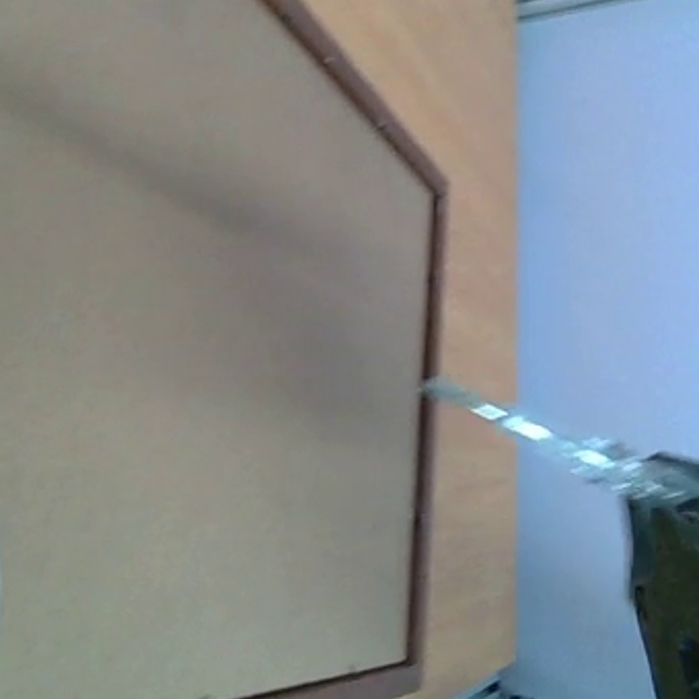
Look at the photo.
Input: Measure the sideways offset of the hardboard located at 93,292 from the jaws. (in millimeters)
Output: 78mm to the left, roughly.
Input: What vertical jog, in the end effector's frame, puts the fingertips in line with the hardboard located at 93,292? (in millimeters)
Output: It's 54mm down.
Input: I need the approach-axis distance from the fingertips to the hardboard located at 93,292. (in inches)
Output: Around 6.7in to go.
